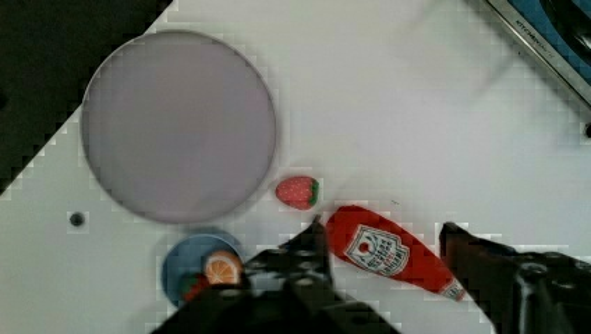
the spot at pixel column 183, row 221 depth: 0.553 meters.
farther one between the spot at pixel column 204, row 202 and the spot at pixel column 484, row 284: The spot at pixel column 204, row 202.
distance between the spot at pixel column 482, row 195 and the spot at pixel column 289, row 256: 0.510 meters.
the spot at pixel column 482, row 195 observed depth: 0.577 meters.
